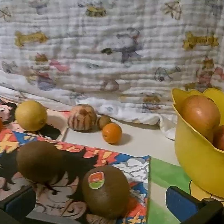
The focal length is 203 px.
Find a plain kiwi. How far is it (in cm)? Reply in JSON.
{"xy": [39, 161], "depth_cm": 24.5}
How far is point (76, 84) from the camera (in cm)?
38.2
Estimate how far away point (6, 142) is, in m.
0.322
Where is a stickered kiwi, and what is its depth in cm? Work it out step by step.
Pixel: (104, 192)
Edge pixels: (104, 165), (107, 219)
Size in the image = √((107 − 104)² + (219 − 165)²) = 54 px
True size ≈ 6.2 cm
Depth = focal length × true size ÷ size in the image = 203 × 6.2 ÷ 54 = 23.3 cm
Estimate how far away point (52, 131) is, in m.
0.362
